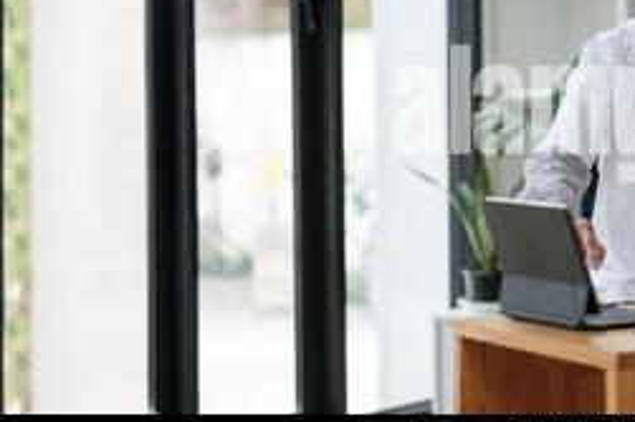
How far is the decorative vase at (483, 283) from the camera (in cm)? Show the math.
Endpoints: (463, 285), (500, 285)
Physical size ≈ 10.0 cm
Size in the image = 500 - 463 = 37 px
Focal length ≈ 1720 px
Distance from the camera = focal length · physical size / size in the image = 1720 · 10.0 / 37 = 464.9 cm
